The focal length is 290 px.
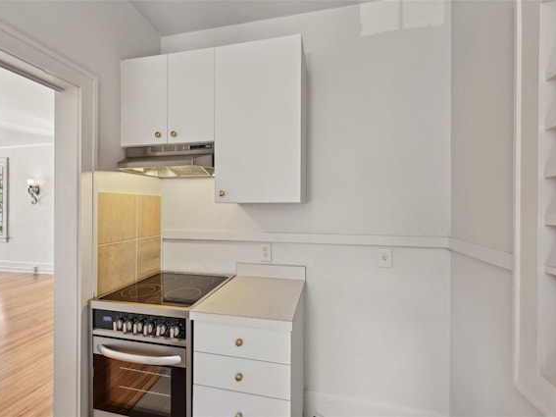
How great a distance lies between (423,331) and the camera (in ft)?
5.65

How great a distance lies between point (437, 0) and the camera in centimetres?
169

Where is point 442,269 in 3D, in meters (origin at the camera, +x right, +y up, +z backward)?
(0.94, -0.35, -1.70)

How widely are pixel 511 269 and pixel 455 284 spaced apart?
2.01ft

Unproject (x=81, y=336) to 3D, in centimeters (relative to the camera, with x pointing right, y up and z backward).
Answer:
(-98, -64, -142)

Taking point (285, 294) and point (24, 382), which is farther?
point (24, 382)

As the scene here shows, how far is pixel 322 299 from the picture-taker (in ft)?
6.07

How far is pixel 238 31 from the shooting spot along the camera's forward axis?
198 cm

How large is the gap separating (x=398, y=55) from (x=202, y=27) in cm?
131

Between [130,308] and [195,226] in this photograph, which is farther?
[195,226]

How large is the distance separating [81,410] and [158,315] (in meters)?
0.66

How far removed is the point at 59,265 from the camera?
143cm

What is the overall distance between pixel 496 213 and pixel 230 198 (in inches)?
46.7

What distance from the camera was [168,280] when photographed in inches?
74.1

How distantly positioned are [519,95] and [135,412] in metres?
2.03

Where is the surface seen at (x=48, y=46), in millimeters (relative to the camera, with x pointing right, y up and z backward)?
(-1001, 705, -1236)

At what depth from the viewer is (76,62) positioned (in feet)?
4.56

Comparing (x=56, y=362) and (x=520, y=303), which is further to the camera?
(x=56, y=362)

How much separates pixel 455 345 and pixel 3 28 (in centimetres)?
250

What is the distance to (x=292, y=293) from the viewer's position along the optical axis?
5.24ft

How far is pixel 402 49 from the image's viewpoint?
1.74 metres

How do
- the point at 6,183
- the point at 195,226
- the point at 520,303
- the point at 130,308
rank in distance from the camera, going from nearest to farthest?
the point at 520,303, the point at 130,308, the point at 195,226, the point at 6,183

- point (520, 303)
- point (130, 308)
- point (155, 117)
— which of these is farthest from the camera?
point (155, 117)
